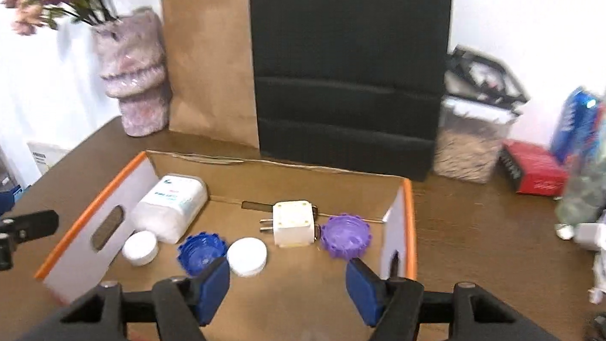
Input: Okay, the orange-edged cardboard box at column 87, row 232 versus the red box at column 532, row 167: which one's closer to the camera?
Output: orange-edged cardboard box
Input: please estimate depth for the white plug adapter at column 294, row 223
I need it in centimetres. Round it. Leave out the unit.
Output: 33
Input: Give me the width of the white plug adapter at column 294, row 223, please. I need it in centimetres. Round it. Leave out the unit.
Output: 4
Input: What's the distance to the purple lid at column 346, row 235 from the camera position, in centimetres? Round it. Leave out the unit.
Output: 33
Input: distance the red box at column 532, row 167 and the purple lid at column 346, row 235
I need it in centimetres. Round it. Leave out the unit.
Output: 31
